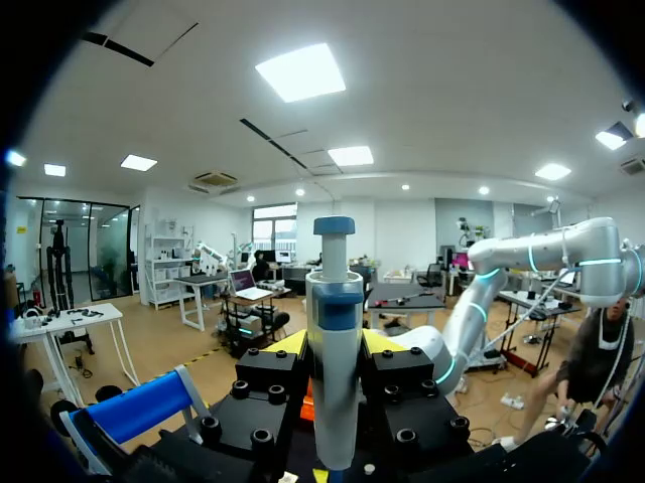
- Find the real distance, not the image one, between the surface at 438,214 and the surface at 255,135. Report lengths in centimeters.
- Looks like 452.5 centimeters.
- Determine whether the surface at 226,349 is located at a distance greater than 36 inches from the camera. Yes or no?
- Yes
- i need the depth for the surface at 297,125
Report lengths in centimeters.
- The camera is 214.2 centimeters from the surface at 297,125.
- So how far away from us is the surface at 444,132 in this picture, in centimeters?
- 205.9 centimeters, roughly.
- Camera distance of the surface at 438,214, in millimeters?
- Approximately 4895 millimeters.
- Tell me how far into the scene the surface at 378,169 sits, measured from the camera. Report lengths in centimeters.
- The surface at 378,169 sits about 361.2 centimeters away.
